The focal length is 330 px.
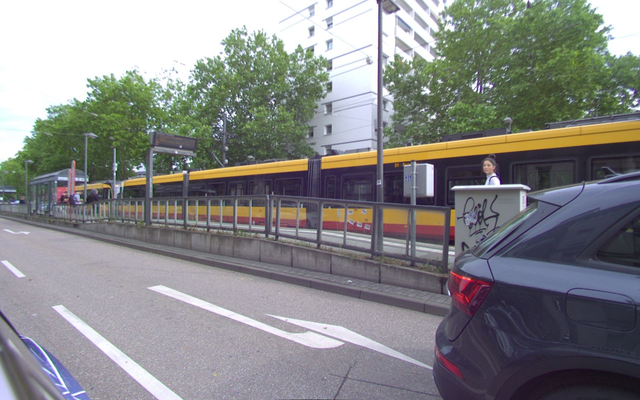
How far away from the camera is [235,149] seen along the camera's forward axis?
39460 mm

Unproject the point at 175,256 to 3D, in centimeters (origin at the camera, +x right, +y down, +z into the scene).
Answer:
(-366, 148, 873)

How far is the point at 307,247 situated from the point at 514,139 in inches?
272

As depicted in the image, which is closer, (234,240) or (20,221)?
(234,240)

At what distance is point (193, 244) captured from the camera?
9.09 metres

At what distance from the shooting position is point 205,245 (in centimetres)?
868

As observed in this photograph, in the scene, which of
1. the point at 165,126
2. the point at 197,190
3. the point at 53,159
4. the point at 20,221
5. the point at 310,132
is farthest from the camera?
the point at 53,159

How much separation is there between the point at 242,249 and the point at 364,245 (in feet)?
9.38

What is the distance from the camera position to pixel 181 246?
9.60 metres

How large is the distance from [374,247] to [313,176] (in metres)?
8.10

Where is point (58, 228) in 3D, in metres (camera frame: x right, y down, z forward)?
(-14.18, 1.58, 18.35)

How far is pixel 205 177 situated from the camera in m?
19.9

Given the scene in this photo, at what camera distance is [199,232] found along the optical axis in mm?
9115

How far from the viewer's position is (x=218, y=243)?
8306 mm

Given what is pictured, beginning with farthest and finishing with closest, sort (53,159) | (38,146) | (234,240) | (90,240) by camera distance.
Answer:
(38,146), (53,159), (90,240), (234,240)

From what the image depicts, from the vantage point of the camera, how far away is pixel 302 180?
47.6ft

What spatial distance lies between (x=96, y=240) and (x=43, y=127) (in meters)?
49.2

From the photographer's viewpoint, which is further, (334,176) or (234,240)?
(334,176)

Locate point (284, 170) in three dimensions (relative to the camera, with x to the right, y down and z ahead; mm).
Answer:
(-1406, -1253, 15371)

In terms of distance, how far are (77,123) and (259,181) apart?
150ft

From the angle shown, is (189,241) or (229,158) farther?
(229,158)

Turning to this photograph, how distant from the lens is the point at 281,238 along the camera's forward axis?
291 inches

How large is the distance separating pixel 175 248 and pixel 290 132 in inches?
996
